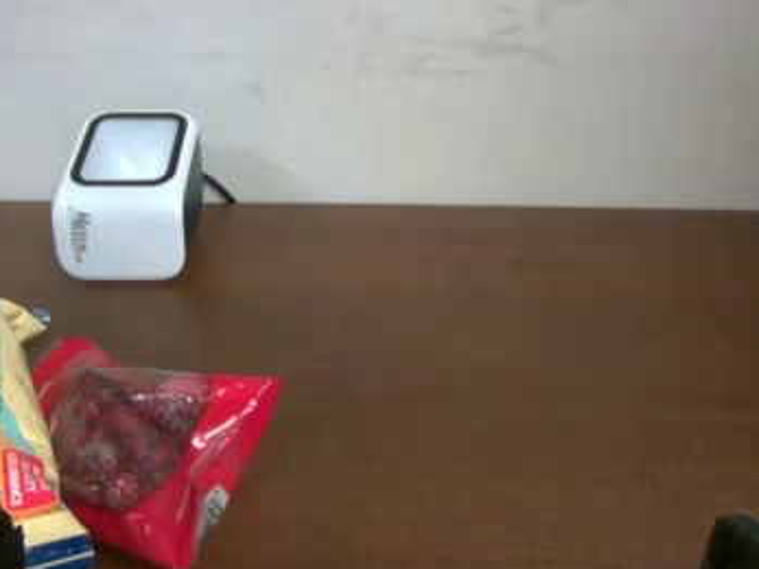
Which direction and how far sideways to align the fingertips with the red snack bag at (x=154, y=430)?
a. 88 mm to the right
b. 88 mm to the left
b
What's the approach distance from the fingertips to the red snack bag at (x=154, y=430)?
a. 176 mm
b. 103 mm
a
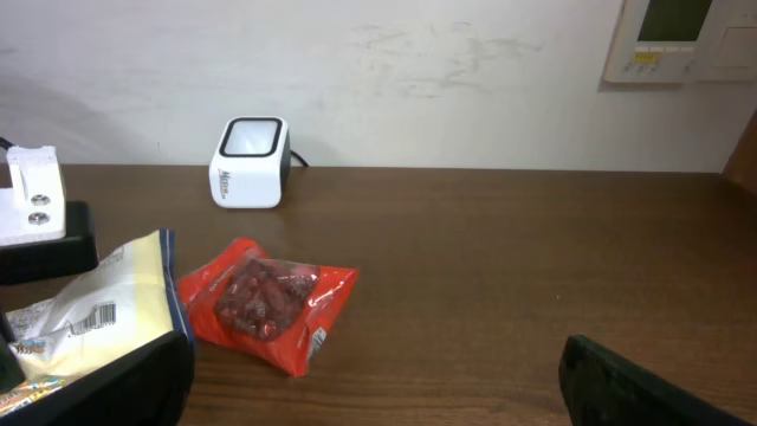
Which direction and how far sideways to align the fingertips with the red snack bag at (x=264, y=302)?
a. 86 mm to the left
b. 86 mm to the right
a
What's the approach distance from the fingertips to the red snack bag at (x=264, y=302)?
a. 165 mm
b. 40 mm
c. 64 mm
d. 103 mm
a
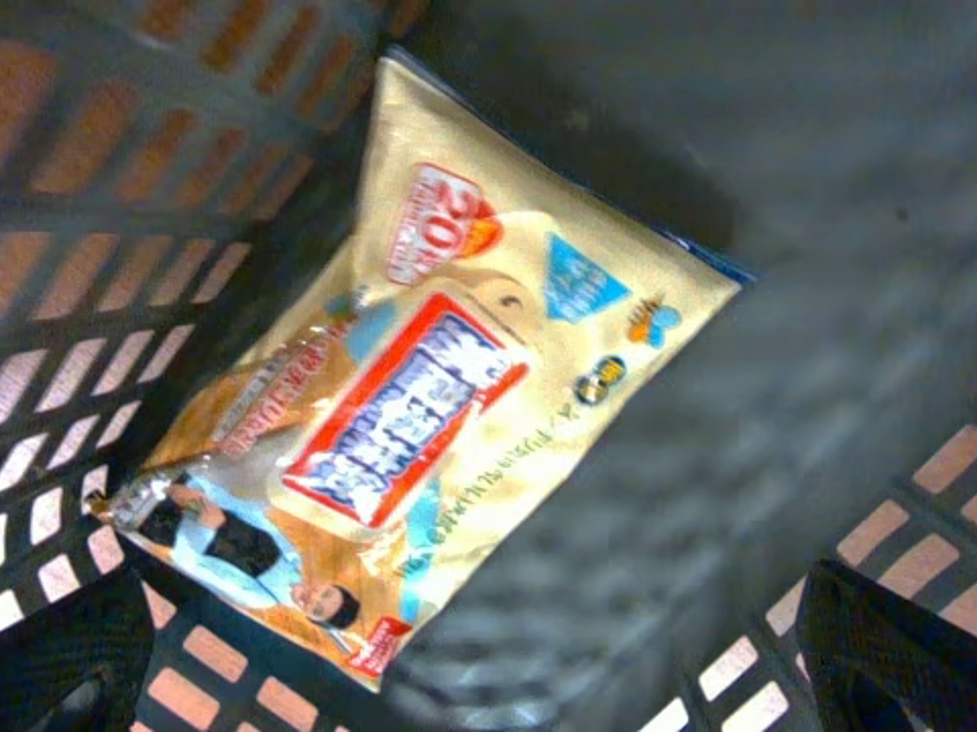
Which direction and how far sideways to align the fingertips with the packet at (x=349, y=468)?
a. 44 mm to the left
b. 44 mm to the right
a
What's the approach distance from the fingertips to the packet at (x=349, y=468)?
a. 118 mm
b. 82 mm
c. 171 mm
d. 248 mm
a
